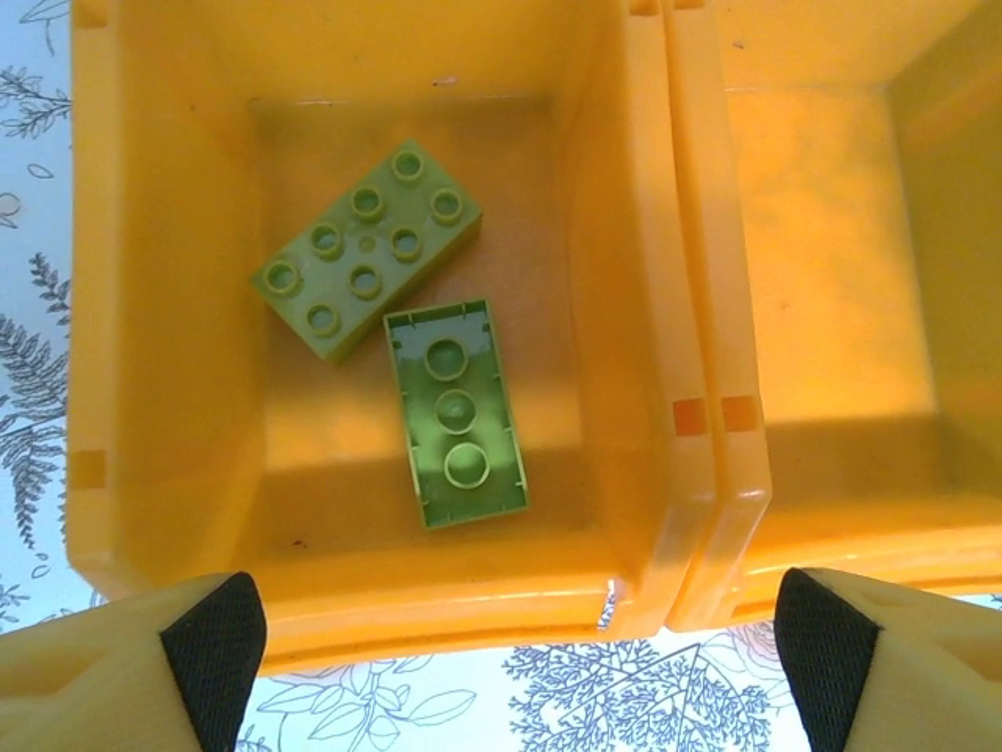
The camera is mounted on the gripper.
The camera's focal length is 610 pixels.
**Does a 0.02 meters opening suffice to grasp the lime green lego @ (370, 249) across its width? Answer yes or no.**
No.

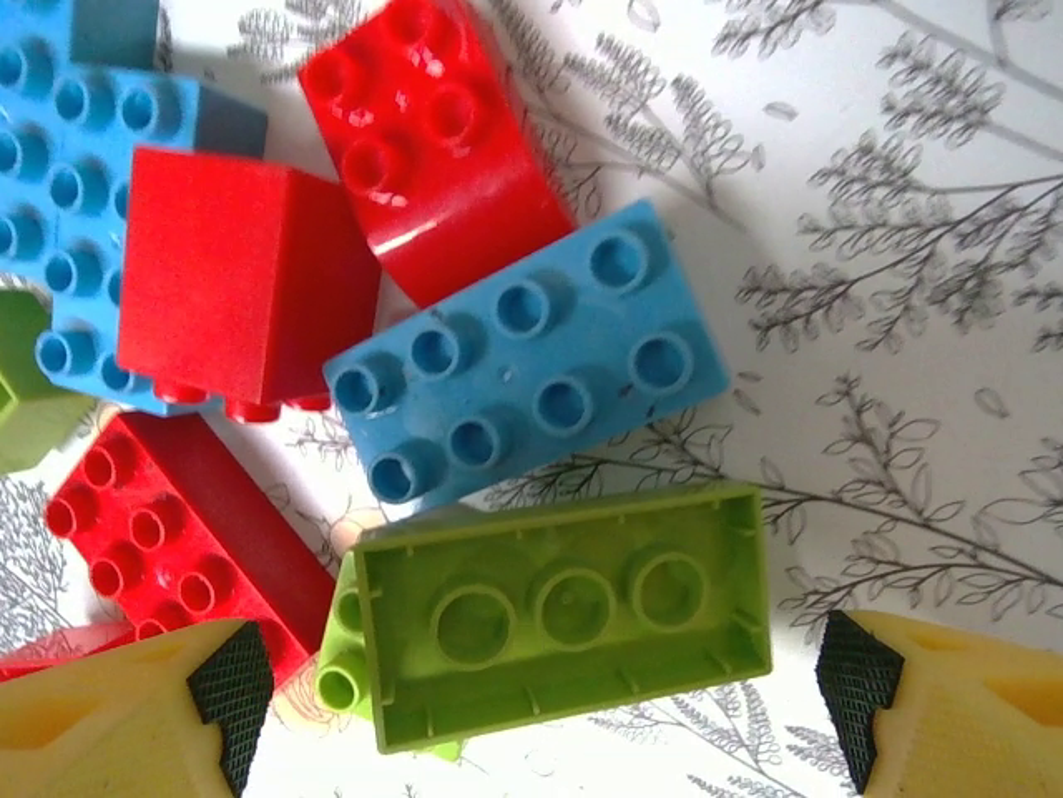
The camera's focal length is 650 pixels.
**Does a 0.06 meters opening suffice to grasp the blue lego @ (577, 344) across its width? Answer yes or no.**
Yes.

